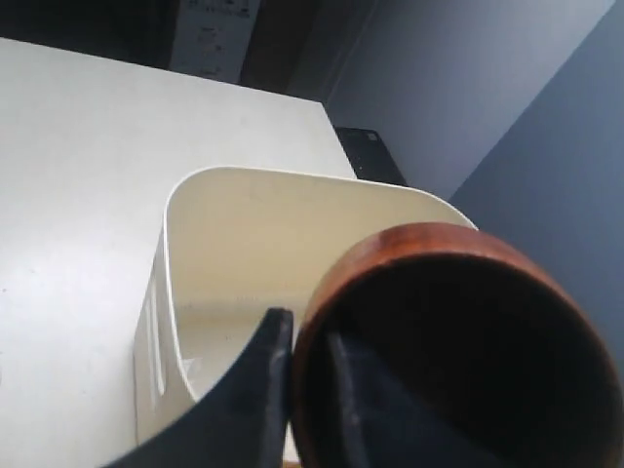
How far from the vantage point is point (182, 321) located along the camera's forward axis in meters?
0.375

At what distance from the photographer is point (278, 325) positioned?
10.4 cm

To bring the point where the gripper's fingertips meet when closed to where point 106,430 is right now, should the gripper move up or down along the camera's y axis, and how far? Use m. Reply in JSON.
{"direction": "down", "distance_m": 0.105}

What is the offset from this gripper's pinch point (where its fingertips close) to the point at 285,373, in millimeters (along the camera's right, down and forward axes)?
(-4, -3, -32)

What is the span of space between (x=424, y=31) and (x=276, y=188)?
89.6cm

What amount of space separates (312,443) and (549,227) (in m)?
0.760

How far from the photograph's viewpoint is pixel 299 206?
0.366 meters

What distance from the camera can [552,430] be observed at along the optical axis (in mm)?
116

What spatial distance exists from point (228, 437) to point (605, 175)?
0.758 m

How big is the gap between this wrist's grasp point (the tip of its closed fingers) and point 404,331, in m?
0.028

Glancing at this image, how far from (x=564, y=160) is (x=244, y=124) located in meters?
0.496

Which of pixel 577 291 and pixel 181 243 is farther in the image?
pixel 577 291

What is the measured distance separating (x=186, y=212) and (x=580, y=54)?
0.688 metres

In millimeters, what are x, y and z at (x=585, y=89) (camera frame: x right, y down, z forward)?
(408, -185, 720)

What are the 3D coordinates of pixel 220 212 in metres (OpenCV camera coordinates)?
(-0.063, -0.001, 0.339)

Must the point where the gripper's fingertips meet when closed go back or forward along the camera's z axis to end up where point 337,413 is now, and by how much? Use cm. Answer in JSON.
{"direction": "back", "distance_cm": 4.8}

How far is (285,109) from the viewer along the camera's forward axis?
2.142 ft

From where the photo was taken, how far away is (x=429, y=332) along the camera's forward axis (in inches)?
5.18

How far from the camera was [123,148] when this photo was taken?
481 mm

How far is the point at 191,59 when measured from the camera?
1.234 metres

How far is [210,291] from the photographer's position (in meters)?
0.395

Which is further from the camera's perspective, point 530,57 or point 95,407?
point 530,57

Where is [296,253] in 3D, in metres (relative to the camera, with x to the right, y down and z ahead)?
(-0.011, 0.034, 0.401)

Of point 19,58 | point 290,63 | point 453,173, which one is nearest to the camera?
point 19,58

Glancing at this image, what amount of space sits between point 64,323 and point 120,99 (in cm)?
28.0

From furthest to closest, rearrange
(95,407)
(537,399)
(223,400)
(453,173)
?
(453,173) → (95,407) → (537,399) → (223,400)

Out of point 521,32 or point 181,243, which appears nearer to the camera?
point 181,243
